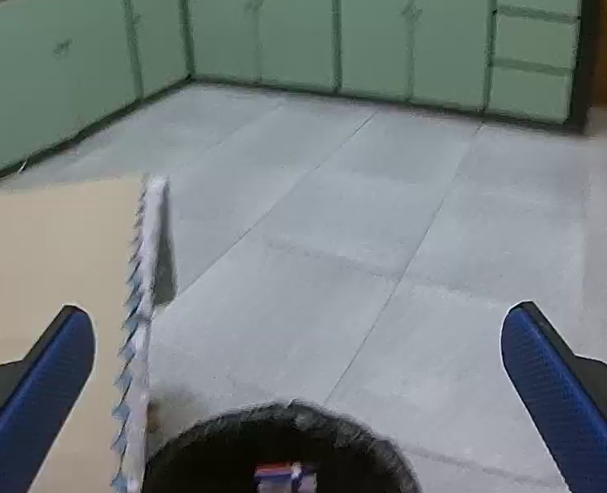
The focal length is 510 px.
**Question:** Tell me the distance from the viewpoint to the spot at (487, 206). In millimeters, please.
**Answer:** 1608 millimeters.

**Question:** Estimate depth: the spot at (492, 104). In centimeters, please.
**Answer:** 212.1 centimeters.

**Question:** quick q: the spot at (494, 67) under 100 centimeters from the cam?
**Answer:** No.

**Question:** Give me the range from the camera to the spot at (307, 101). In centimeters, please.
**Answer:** 251.2 centimeters.

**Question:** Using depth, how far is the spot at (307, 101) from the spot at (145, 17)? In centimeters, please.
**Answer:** 96.3 centimeters.

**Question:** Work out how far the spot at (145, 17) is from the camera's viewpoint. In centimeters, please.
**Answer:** 235.4 centimeters.

